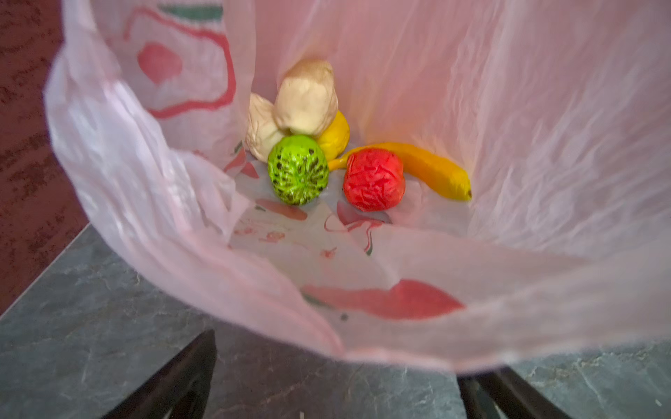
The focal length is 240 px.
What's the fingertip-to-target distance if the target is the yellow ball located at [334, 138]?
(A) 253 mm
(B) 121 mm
(A) 253 mm
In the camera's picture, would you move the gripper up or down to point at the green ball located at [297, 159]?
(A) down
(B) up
(B) up
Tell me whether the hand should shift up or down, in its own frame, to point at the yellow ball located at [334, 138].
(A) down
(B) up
(B) up
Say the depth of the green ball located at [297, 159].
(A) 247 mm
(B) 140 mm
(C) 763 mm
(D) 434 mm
(A) 247 mm
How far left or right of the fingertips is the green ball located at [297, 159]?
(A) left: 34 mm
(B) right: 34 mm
(A) left: 34 mm
